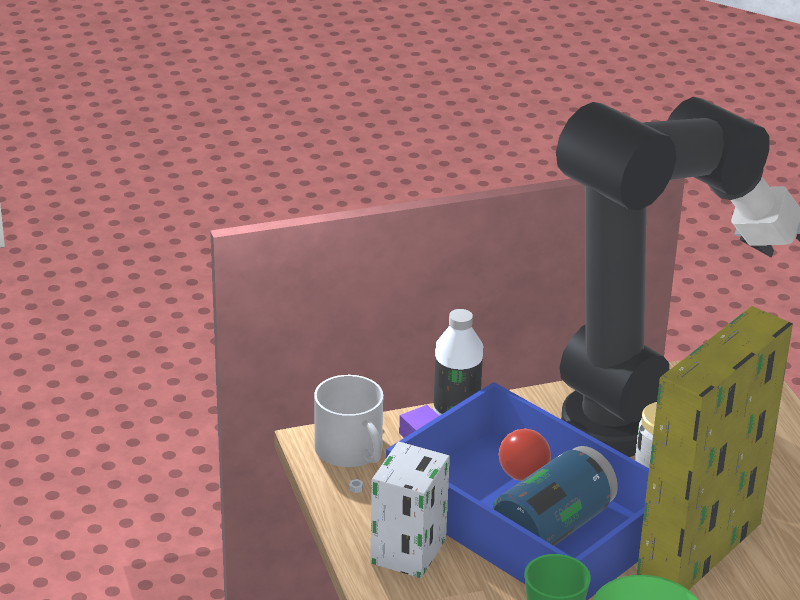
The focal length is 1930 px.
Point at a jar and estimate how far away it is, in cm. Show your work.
Location: (561, 494)
Edges: (539, 469), (580, 526)
Apparent size = √((580 − 539)² + (526 − 469)²) = 70 px
Real size ≈ 8.3 cm
Depth = focal length × real size / apparent size = 1930 × 8.3 / 70 = 228.8 cm
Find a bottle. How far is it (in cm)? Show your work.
Location: (457, 362)
Edges: (457, 403), (460, 309)
Apparent size = √((460 − 457)² + (403 − 309)²) = 94 px
Real size ≈ 12.7 cm
Depth = focal length × real size / apparent size = 1930 × 12.7 / 94 = 260.8 cm
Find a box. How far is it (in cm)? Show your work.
Location: (713, 448)
Edges: (688, 589), (731, 322)
Apparent size = √((731 − 688)² + (589 − 322)²) = 270 px
Real size ≈ 32.3 cm
Depth = focal length × real size / apparent size = 1930 × 32.3 / 270 = 230.9 cm
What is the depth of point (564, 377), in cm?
249.7
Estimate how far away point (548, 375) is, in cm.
301.1
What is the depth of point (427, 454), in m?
2.281
